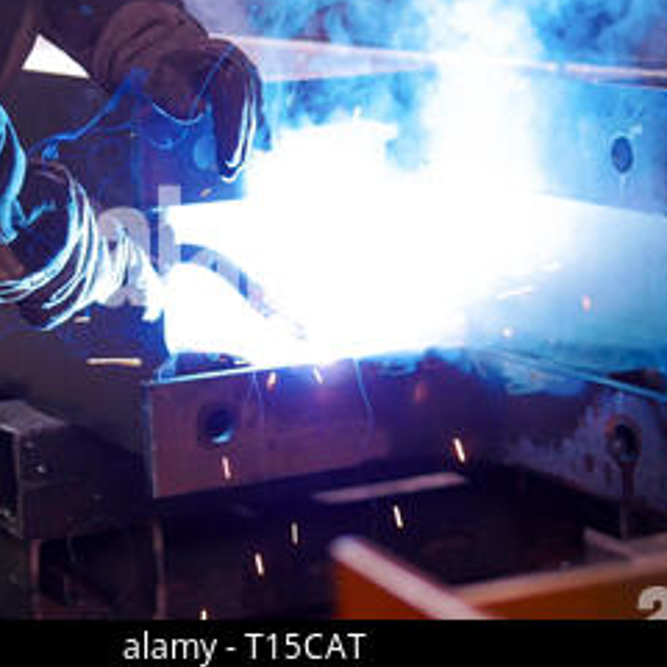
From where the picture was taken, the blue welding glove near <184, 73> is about 2.35 m away.
